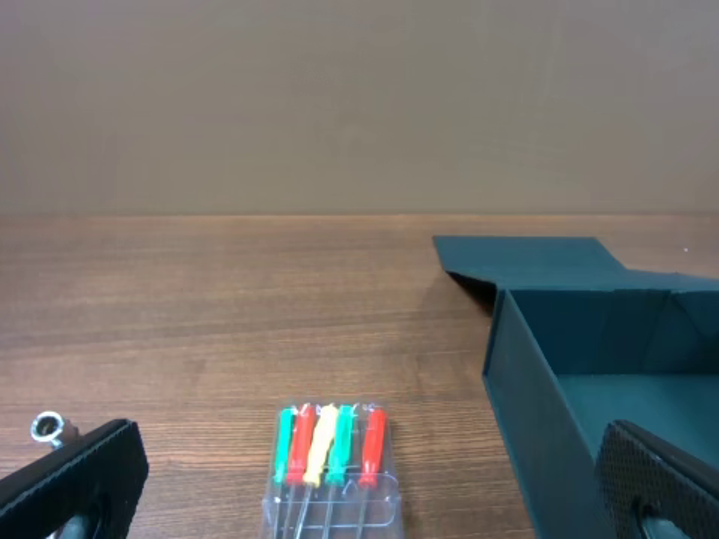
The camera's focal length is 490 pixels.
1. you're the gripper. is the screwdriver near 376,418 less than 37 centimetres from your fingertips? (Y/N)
Y
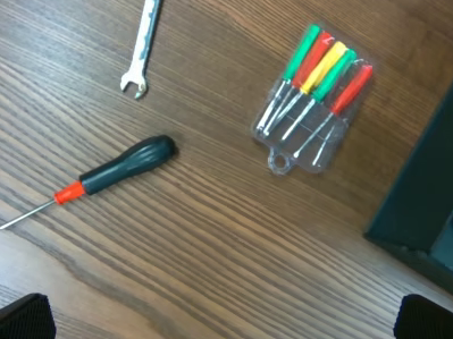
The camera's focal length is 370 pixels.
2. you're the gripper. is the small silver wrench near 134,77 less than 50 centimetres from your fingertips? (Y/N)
Y
